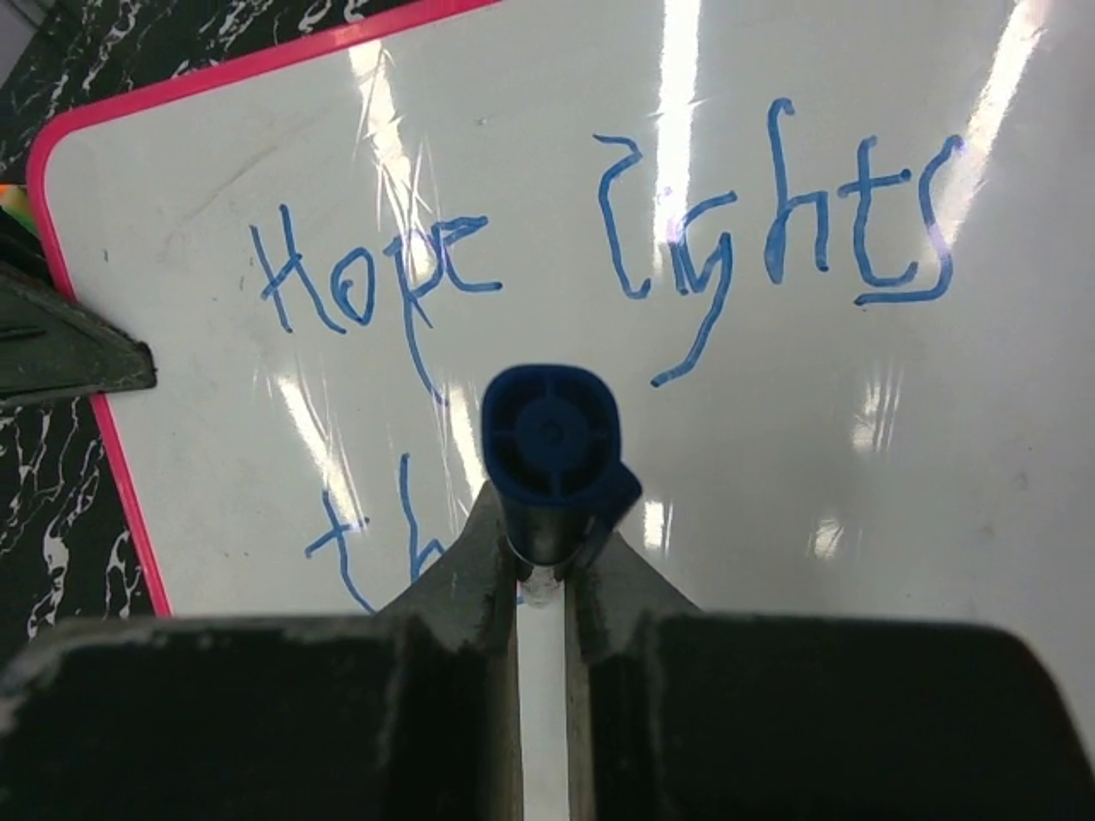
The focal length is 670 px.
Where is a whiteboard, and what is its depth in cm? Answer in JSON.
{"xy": [796, 218], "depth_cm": 17.8}
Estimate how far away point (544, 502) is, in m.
0.067
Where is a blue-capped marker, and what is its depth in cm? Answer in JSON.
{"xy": [565, 486], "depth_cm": 6.7}
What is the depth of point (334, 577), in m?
0.233
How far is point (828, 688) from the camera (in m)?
0.034
